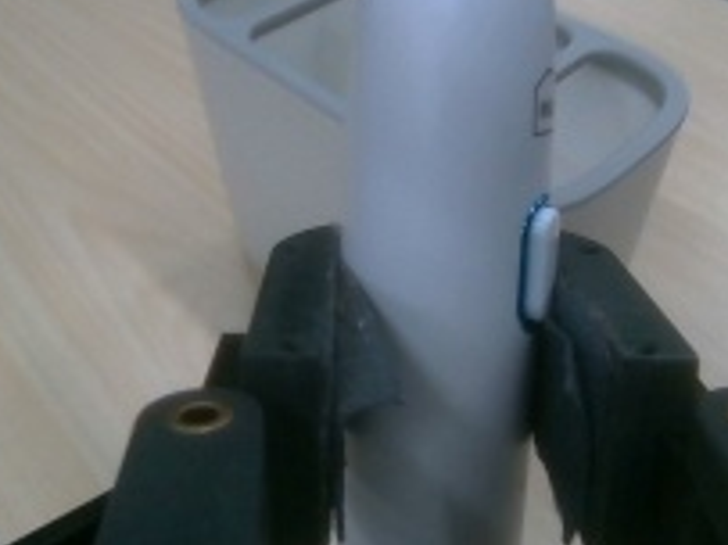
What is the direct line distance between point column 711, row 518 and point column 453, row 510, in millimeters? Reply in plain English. The distance of point column 711, row 518 from point column 453, row 510 is about 36 millimeters.
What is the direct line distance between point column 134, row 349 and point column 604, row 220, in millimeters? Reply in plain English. The distance of point column 134, row 349 from point column 604, row 220 is about 179 millimeters.
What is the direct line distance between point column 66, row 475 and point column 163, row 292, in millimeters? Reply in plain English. The distance of point column 66, row 475 from point column 163, row 292 is about 78 millimeters.
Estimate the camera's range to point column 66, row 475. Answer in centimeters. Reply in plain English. From the viewpoint of this photo, point column 66, row 475 is 25.7 centimeters away.
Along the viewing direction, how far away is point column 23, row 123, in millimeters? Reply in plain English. Seen from the camera, point column 23, row 123 lies at a depth of 374 millimeters.
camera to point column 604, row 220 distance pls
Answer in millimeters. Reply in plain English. Point column 604, row 220 sits 186 millimeters from the camera.
